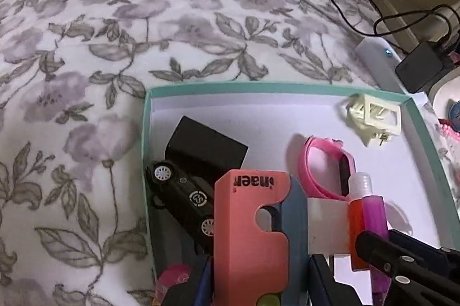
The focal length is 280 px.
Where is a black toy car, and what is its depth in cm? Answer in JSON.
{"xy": [181, 192], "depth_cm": 15.1}
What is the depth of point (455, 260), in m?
0.13
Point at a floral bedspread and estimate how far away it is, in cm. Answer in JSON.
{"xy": [34, 107], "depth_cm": 18.7}
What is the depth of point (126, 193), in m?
0.19
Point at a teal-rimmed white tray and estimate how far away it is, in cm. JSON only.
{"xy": [434, 157], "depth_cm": 26.7}
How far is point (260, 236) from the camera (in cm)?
11.1
